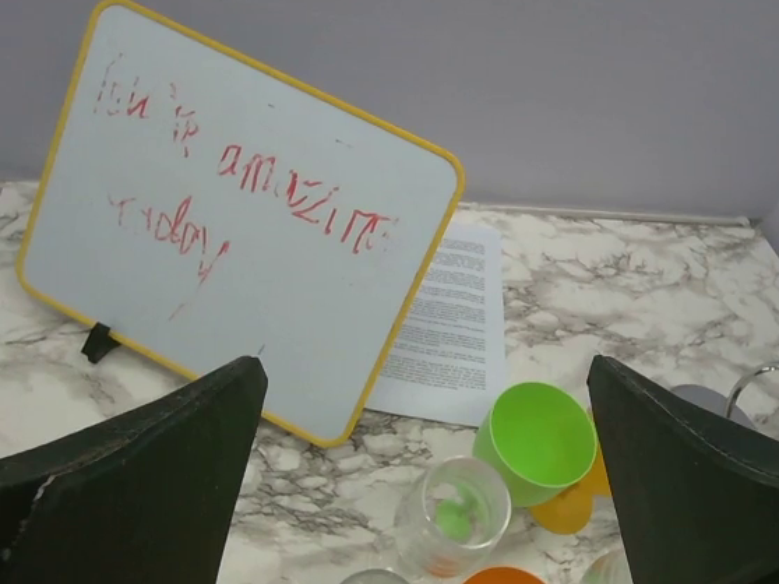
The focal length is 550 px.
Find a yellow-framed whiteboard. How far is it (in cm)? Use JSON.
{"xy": [251, 238], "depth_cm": 47.0}
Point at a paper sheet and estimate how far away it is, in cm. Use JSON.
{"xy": [454, 329], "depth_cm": 64.3}
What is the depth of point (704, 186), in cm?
88.9
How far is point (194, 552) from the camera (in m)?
0.108
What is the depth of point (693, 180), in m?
0.872
